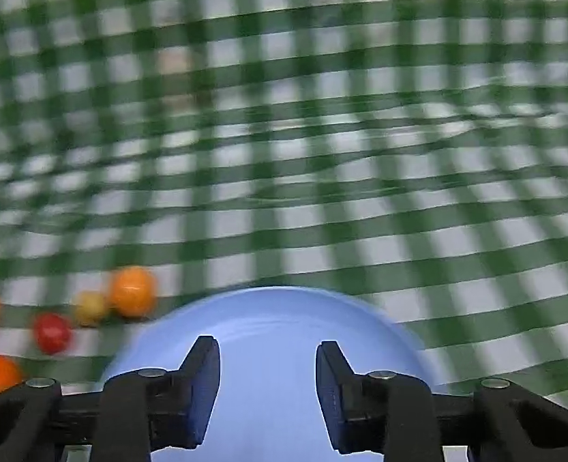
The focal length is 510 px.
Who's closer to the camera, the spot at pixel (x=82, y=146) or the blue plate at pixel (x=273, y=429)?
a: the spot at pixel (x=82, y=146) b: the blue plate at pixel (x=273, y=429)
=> b
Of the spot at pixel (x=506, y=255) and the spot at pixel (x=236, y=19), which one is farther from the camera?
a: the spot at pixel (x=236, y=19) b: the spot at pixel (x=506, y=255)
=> a
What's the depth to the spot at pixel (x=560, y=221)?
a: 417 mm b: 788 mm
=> a
